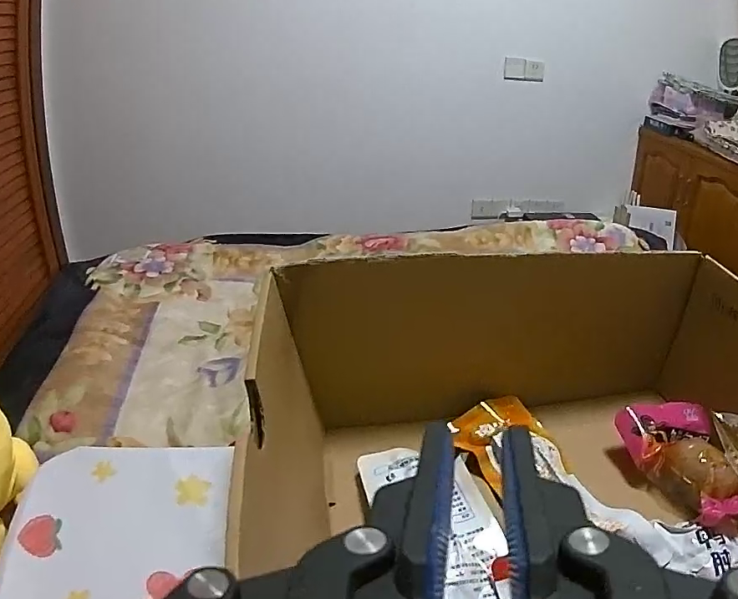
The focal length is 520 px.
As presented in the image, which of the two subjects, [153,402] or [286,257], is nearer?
[153,402]

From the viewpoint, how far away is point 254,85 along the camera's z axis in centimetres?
179.6

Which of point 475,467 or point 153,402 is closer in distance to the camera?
point 475,467

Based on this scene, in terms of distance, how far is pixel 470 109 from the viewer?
191.4cm

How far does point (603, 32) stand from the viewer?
5.778 feet

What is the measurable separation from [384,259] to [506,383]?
5.08 inches

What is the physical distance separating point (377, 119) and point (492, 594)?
6.183ft

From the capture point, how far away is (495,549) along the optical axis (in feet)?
0.804

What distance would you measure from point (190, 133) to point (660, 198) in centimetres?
193.3

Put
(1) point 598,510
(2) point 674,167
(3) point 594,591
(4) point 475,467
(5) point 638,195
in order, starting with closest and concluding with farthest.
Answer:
1. (3) point 594,591
2. (1) point 598,510
3. (4) point 475,467
4. (2) point 674,167
5. (5) point 638,195

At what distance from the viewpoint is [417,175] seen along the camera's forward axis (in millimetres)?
2038

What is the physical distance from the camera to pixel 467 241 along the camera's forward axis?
1273mm

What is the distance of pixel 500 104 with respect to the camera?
1.908 m

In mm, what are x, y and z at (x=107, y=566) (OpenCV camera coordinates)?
(-164, 152, 247)

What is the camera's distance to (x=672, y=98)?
174.1 cm

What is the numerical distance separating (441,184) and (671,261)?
1.803 meters

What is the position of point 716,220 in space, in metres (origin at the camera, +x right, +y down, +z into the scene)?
(1.239, -0.302, 1.533)

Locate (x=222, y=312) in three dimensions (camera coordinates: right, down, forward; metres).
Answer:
(-0.305, 0.026, 1.035)

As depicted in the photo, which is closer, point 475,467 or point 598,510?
point 598,510

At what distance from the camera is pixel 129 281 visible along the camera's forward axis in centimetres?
107.5

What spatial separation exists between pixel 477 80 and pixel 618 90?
64.4 cm

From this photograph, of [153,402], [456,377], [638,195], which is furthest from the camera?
[638,195]

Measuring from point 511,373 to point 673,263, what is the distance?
0.142 metres
